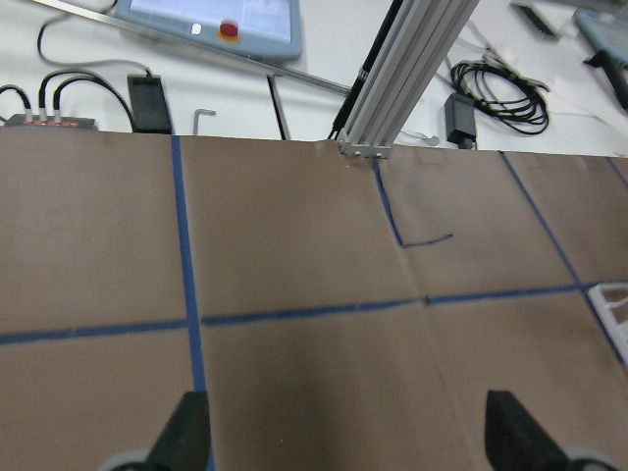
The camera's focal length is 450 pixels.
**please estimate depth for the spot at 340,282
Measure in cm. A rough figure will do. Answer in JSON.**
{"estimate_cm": 49}

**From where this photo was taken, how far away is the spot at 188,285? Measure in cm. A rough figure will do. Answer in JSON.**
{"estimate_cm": 43}

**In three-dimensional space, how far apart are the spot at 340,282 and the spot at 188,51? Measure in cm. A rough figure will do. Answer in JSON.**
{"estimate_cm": 48}

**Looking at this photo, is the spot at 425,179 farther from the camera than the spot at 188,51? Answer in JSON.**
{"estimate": false}

